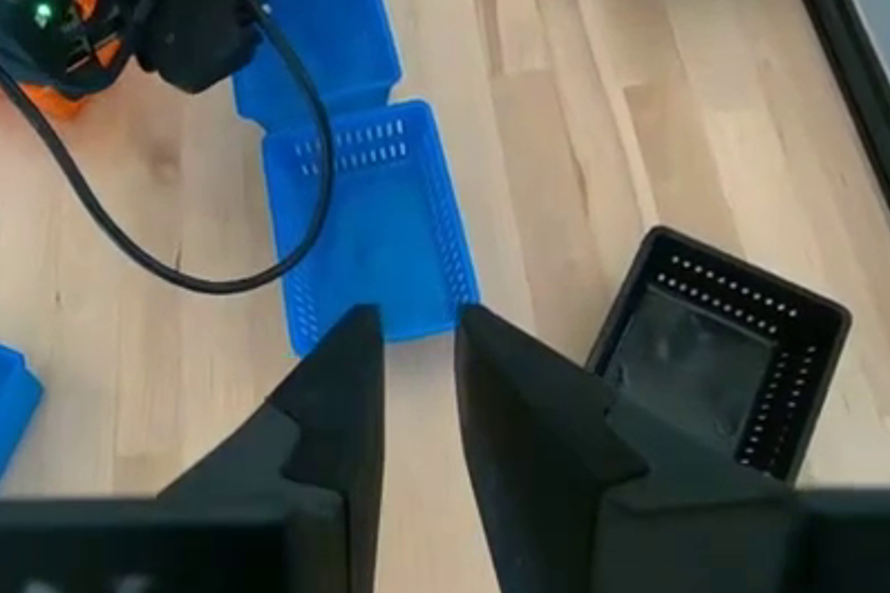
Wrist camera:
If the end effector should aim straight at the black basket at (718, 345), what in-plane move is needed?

214 millimetres right; 173 millimetres down

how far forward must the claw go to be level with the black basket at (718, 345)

Roughly 292 millimetres

